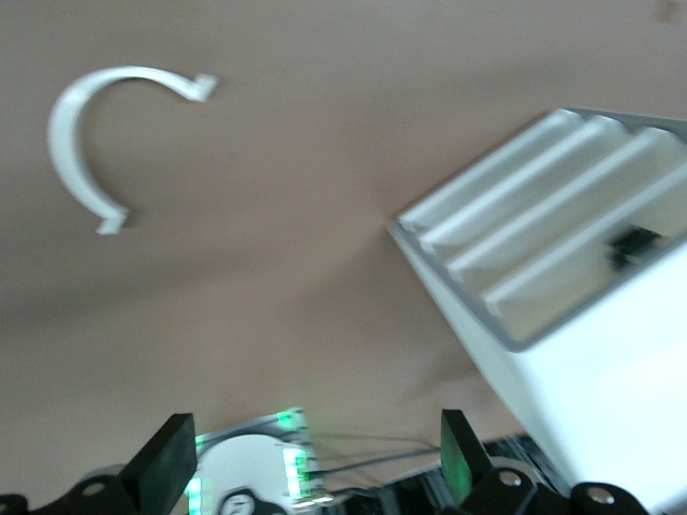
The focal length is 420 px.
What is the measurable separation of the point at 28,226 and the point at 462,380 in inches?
25.64

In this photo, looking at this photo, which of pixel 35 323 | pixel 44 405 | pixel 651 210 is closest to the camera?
pixel 651 210

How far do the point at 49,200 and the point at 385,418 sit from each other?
574 millimetres

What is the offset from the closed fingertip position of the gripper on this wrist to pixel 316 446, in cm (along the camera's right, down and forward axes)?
(-4.1, 24.7, 53.0)

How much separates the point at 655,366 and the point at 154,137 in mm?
510

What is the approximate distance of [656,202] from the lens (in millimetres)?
354

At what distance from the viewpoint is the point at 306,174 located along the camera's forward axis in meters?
0.492

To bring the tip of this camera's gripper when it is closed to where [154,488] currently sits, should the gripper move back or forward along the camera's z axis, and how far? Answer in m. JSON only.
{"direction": "back", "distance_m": 0.046}

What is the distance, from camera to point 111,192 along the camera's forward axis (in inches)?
17.51

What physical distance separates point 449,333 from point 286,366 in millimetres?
260

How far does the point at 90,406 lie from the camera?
54.9 centimetres

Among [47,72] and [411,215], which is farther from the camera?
[411,215]

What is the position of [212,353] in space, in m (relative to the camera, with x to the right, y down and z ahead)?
(-0.183, 0.124, 0.564)

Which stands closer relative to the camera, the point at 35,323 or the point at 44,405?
the point at 35,323

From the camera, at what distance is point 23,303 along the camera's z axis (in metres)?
0.470

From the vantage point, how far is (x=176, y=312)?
52.5 cm

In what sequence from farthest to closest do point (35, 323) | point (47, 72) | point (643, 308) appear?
point (35, 323), point (47, 72), point (643, 308)

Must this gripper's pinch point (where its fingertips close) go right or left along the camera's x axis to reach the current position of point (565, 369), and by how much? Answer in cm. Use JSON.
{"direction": "right", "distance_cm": 17.3}

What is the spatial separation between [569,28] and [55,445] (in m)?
0.855

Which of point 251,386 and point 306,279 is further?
point 251,386

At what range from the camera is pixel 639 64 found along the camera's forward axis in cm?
54.3

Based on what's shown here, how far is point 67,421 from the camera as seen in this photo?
1.802 feet

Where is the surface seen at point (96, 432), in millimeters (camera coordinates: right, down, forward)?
(-347, 236, 570)

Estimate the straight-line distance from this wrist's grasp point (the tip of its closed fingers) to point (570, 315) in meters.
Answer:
0.210

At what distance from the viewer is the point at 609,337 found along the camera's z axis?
0.303 meters

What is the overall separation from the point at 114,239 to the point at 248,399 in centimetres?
29.6

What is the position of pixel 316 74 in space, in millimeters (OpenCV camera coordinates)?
(-33, -203, 447)
